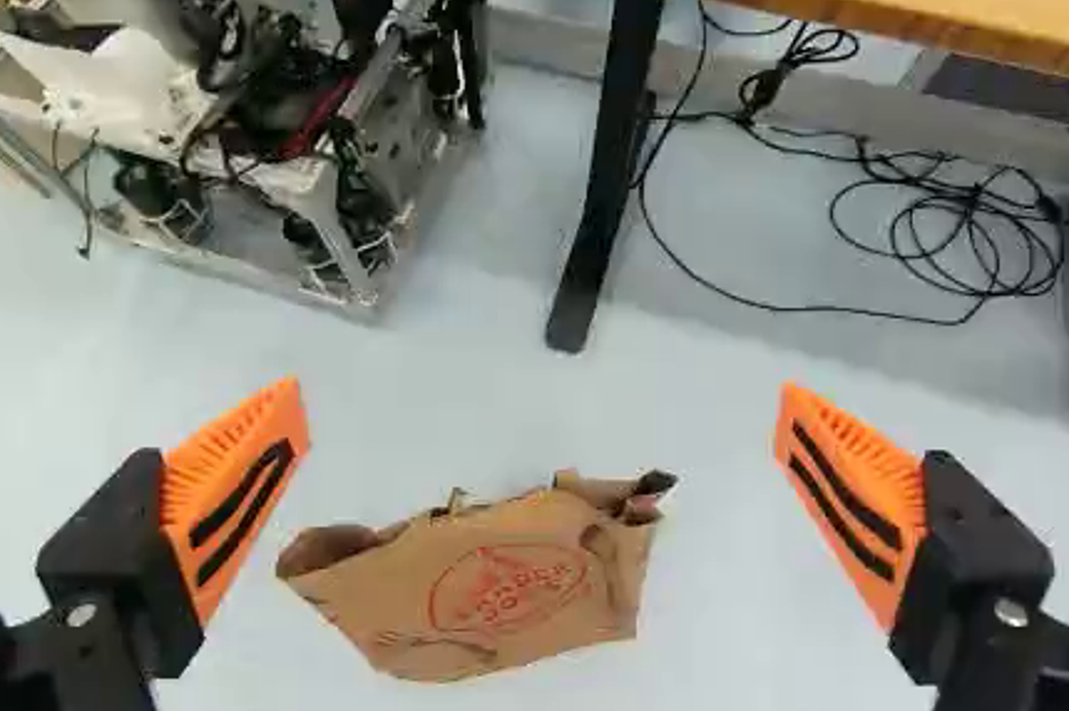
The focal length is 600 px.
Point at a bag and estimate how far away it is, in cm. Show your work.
Pixel: (443, 612)
Endpoints: (323, 618), (652, 542)
Span in the image = √((652 − 323)² + (618 − 542)²) = 338 px
Real span ≈ 32.6 cm
Depth = focal length × real span / span in the image = 600 × 32.6 / 338 = 57.9 cm
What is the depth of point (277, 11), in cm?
66.4
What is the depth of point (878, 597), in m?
0.128
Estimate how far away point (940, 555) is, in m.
0.113
